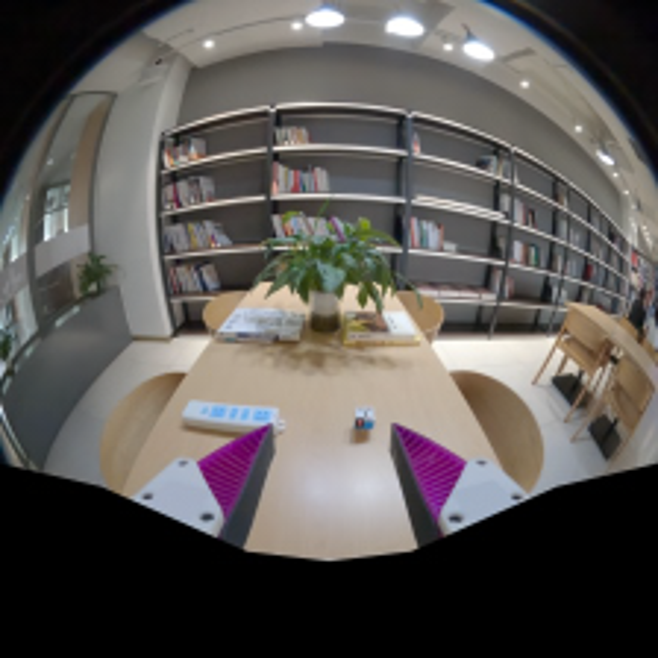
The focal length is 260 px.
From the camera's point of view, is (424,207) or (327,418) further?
(424,207)

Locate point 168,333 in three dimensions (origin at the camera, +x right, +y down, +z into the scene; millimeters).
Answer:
(-1606, 52, 2210)

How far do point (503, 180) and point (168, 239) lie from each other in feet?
10.217

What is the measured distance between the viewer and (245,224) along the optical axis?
2.117 metres

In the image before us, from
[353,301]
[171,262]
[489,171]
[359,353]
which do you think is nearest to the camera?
[359,353]

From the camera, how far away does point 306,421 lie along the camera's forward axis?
0.478 metres

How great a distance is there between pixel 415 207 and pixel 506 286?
123.2 centimetres

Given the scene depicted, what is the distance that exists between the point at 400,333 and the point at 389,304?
1.105ft

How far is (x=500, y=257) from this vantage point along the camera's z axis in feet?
6.781

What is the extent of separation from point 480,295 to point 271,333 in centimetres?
216.4

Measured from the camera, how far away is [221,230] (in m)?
2.073

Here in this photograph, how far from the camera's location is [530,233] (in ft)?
6.630

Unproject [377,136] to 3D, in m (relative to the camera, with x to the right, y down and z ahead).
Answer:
(0.415, -1.662, 1.738)

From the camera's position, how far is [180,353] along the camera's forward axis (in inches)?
80.65

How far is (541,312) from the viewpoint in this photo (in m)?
2.440

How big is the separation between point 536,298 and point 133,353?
450.0 centimetres

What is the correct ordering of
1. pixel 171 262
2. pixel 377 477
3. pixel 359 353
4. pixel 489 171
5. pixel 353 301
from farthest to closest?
pixel 171 262, pixel 489 171, pixel 353 301, pixel 359 353, pixel 377 477

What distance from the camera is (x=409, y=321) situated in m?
0.807

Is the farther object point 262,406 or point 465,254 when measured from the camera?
point 465,254

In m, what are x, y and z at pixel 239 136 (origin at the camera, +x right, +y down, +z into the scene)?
(-0.811, -1.721, 1.710)

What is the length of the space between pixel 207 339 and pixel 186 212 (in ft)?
4.157

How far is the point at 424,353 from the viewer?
0.702 m

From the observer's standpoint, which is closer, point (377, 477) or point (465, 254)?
point (377, 477)
